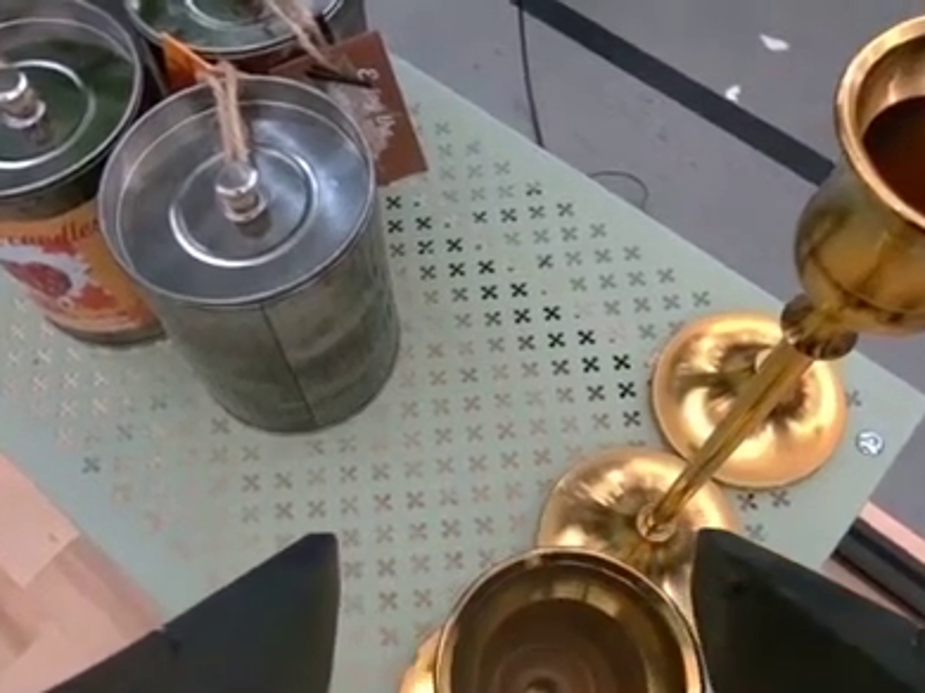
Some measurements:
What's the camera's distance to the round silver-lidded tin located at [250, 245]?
Roughly 20.7 cm from the viewpoint.

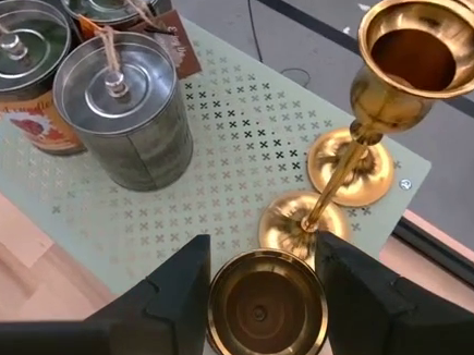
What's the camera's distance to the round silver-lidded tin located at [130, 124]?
Roughly 20.6 cm from the viewpoint.

